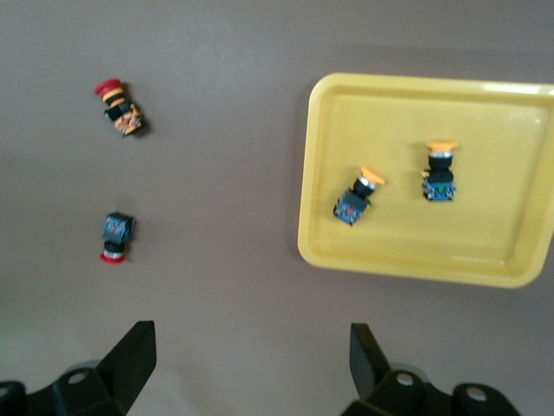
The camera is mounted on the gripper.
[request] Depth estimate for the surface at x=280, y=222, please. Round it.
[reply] About 51 centimetres.
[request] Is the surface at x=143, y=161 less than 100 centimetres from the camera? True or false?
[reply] True.
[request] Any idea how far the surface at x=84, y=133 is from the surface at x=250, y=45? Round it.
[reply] About 29 centimetres.
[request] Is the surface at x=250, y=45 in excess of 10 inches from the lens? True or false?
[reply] True.
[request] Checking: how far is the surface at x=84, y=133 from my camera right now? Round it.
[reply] About 51 centimetres.
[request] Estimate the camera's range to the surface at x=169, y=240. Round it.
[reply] About 54 centimetres.
